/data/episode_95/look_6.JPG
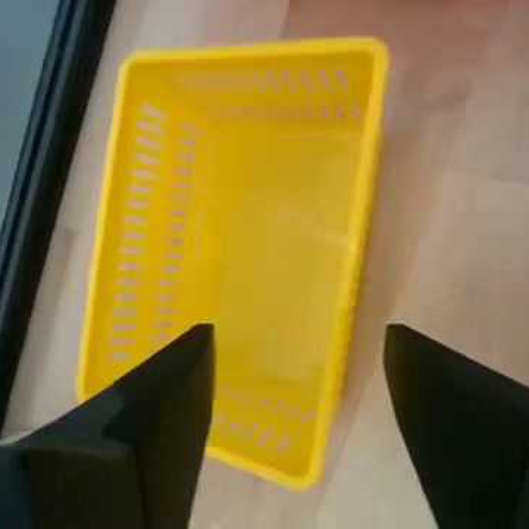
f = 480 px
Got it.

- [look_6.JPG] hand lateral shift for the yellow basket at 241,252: 1.9 cm left
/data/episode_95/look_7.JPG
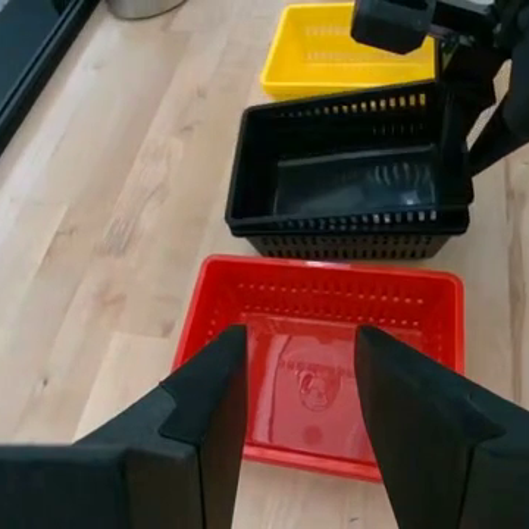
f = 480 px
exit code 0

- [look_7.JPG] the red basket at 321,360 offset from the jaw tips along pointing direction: 17.9 cm
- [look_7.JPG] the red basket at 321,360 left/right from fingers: 3.1 cm right
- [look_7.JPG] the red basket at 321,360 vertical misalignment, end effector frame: 10.9 cm down
